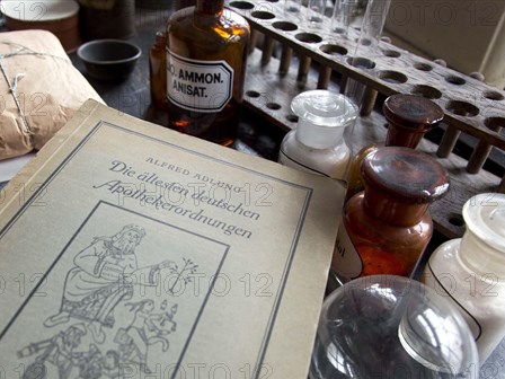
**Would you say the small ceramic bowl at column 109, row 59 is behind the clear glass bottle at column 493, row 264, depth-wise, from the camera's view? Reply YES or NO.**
YES

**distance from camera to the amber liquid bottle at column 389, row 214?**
505 mm

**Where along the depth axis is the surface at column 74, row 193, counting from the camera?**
528 mm

